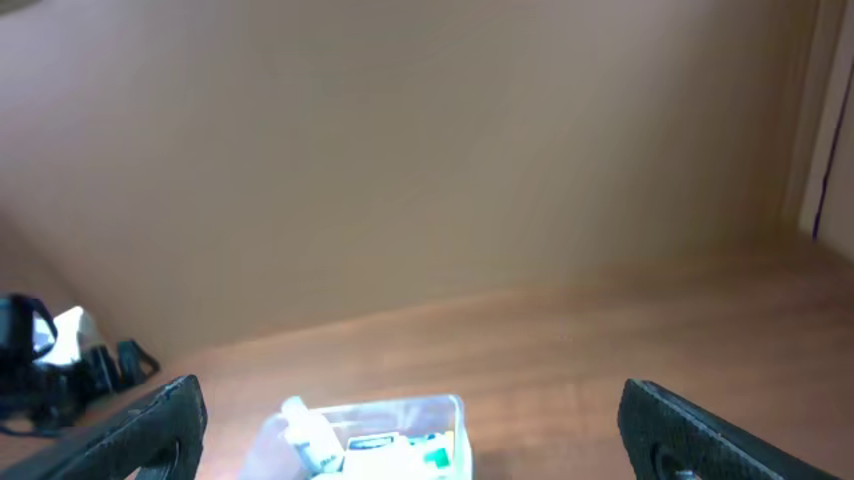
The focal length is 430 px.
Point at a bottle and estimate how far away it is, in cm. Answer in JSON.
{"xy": [310, 434], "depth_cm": 61.4}
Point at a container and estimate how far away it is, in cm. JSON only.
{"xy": [422, 415], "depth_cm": 62.6}
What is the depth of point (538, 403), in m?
0.659
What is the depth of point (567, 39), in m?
0.667
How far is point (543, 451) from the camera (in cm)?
59.1
